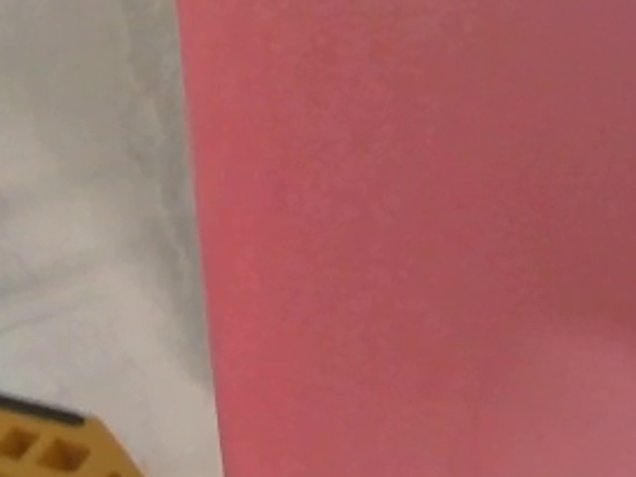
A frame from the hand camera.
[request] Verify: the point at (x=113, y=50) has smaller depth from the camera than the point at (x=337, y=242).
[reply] No.
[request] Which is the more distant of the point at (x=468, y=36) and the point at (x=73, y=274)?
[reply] The point at (x=73, y=274).
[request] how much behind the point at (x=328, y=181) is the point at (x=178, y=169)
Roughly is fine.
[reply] 6 cm.
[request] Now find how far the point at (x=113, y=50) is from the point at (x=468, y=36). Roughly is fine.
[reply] 14 cm.
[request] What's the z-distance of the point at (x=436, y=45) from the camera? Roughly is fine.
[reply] 12 cm.
